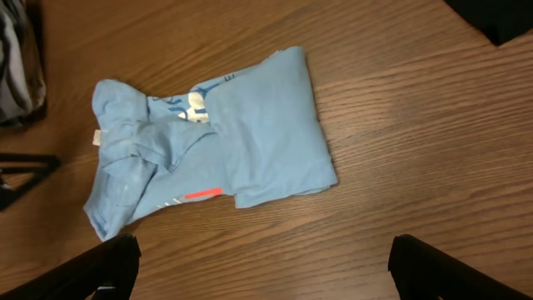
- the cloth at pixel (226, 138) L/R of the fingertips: Left.
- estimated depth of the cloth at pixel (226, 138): 34.9 cm.
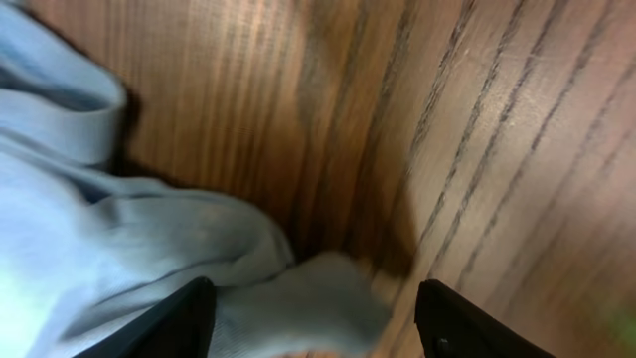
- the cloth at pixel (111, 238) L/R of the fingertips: Left.
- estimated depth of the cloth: 9.2 cm.
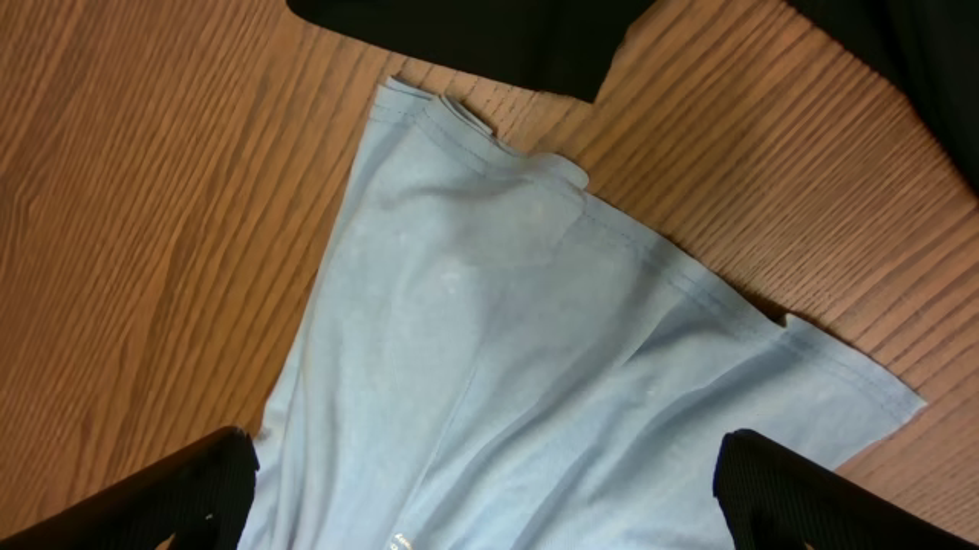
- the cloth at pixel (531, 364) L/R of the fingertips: Right.
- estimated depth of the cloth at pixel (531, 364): 26.6 cm.
